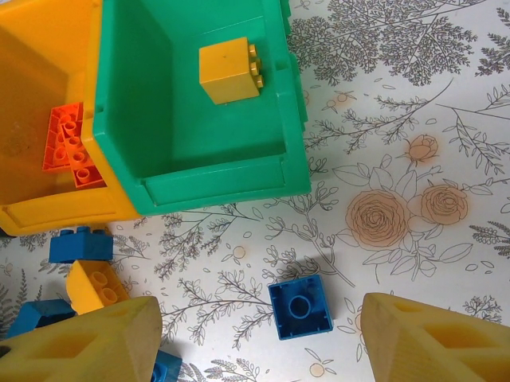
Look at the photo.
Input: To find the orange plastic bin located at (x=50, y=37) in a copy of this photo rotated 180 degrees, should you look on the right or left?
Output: Right.
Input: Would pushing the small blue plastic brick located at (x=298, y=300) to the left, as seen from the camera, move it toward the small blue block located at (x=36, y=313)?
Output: Yes.
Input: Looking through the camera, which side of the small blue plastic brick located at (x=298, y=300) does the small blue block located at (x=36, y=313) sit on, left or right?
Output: Left.
